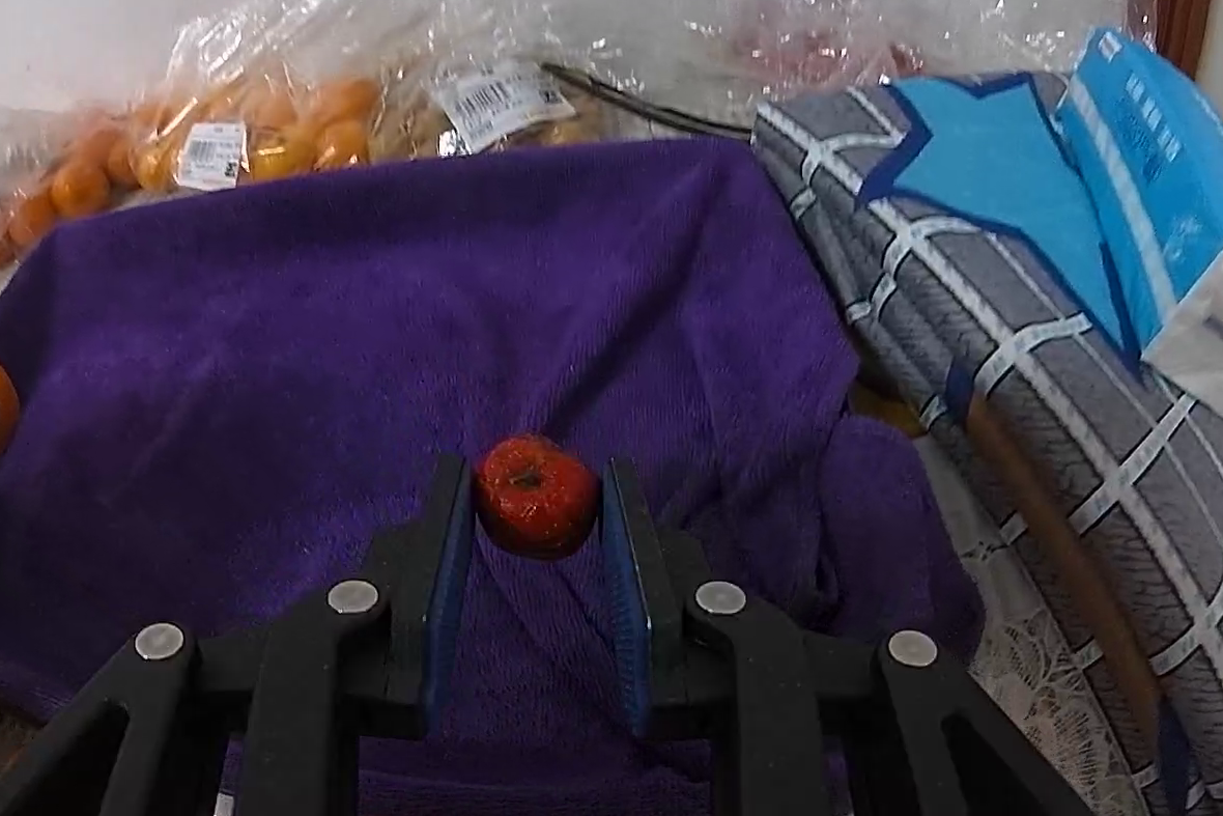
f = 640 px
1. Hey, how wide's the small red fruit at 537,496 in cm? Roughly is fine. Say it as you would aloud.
two centimetres
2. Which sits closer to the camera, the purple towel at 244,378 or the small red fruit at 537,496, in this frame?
the small red fruit
